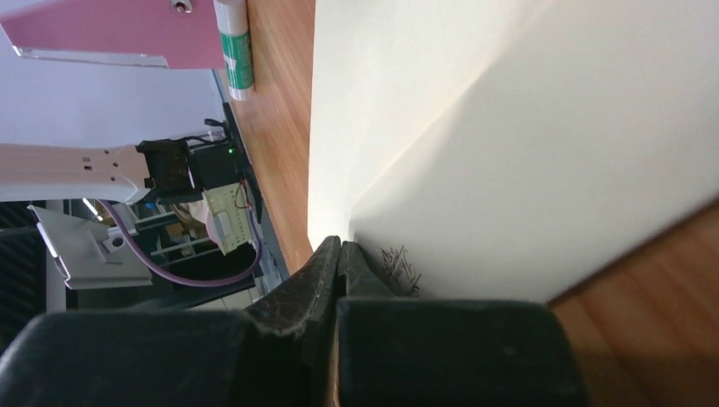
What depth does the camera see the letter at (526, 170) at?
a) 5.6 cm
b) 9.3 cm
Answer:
a)
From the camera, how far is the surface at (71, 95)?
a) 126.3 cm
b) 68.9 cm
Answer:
b)
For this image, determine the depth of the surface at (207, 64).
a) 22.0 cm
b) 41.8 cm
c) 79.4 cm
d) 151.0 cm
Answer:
b)
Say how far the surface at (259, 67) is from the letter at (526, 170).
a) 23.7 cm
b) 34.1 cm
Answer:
a)
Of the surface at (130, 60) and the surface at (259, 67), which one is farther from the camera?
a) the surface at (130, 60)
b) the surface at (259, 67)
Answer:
a)
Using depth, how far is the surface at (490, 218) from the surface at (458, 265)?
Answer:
1.9 cm.
